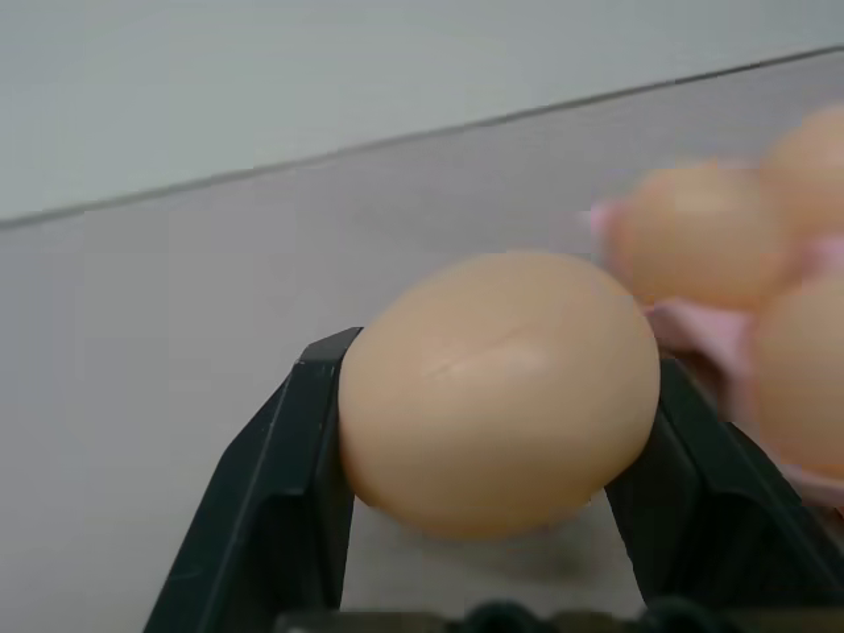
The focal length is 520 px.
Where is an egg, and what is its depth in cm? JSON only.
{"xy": [499, 392], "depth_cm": 6.3}
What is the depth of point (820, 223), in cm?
13.0
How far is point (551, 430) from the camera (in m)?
0.06
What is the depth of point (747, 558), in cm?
6.1
